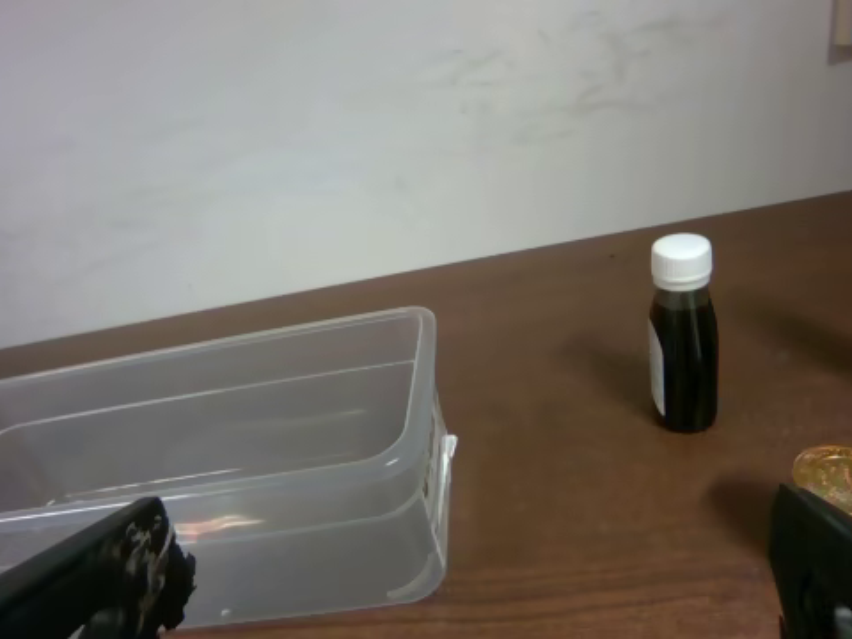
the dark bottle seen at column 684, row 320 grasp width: 3.4 cm.
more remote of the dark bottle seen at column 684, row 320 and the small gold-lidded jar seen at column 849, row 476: The dark bottle.
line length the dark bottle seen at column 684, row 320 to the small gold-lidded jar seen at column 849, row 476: 10.5 cm.
